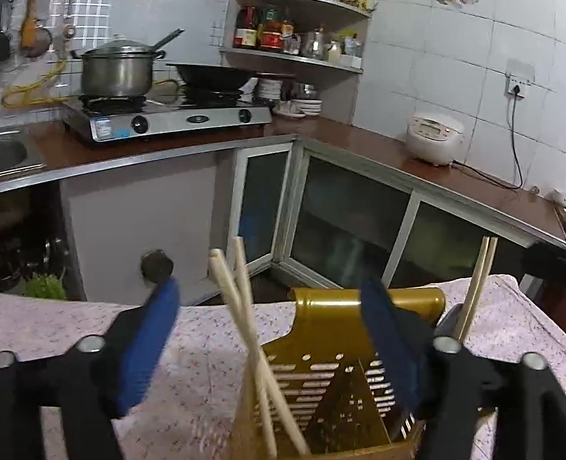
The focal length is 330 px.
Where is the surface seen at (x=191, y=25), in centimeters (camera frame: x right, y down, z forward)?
(-42.3, -95.1, 127.7)

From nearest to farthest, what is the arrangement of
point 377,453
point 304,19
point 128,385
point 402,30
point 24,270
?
point 128,385 < point 377,453 < point 24,270 < point 402,30 < point 304,19

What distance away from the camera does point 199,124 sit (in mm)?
974

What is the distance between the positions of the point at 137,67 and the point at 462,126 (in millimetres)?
1248

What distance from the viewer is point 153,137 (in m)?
0.906

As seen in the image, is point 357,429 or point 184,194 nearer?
point 357,429

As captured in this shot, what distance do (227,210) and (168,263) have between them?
11.46 inches

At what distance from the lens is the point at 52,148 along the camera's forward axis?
0.719 metres

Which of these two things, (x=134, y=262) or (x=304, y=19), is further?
(x=304, y=19)

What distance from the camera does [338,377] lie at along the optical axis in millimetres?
212

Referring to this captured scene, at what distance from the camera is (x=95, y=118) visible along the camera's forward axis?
0.717 metres

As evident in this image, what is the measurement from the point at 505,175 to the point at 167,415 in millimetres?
1612

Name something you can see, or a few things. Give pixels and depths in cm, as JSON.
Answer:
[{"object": "gold perforated insert", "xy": [321, 316], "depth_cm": 18.0}, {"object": "pot", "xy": [116, 75], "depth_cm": 79.2}]

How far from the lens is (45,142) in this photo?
76.3 centimetres

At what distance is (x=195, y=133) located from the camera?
99.7cm

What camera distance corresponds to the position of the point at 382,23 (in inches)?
55.68

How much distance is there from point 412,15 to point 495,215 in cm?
111.3

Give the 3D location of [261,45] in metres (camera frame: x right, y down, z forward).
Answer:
(-0.099, -0.908, 1.439)
